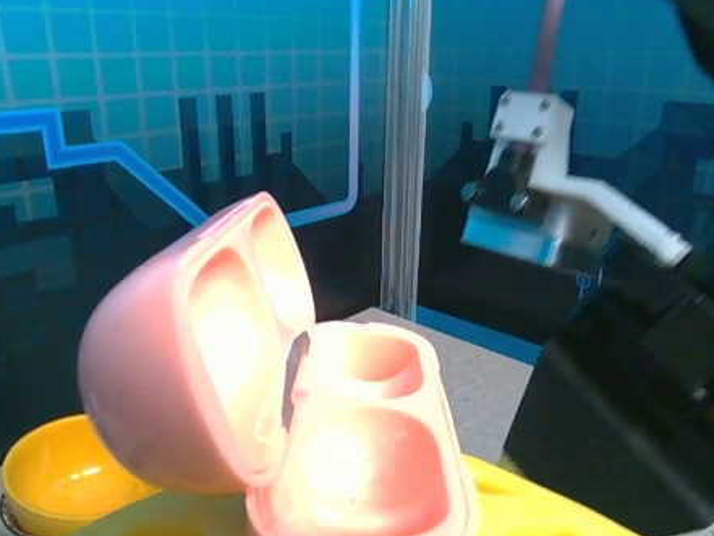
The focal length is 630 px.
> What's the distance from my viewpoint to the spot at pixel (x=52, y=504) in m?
0.429 metres
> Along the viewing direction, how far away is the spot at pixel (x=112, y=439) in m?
0.056 metres
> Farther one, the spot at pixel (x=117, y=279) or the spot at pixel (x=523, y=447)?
the spot at pixel (x=117, y=279)
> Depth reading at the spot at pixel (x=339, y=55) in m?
0.734 metres
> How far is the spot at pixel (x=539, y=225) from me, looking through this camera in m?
0.203 metres
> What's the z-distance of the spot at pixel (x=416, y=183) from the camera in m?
0.835 metres
